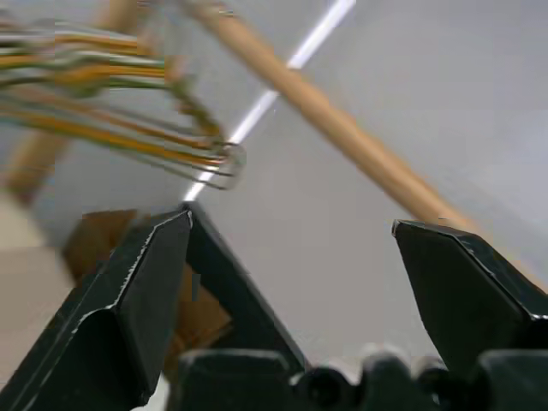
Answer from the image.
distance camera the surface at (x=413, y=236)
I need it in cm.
It's 9.7 centimetres away.
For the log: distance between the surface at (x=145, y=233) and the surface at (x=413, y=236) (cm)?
7.2 centimetres
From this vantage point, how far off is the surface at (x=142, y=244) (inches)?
The depth is 2.8 inches.
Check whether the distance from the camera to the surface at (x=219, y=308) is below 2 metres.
Yes
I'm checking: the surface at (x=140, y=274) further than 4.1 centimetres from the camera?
Yes
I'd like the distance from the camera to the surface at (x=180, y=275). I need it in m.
I'd say 0.092 metres.
